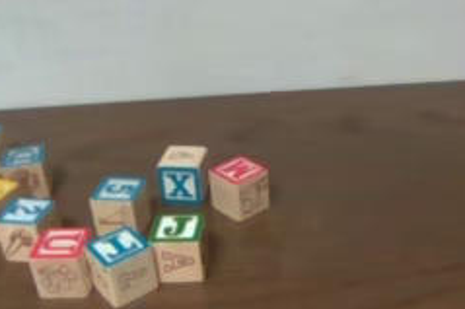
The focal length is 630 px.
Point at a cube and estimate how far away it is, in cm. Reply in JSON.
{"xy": [57, 257], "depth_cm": 35.9}
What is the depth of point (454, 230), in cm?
40.7
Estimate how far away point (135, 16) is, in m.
0.58
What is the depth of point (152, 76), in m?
0.61
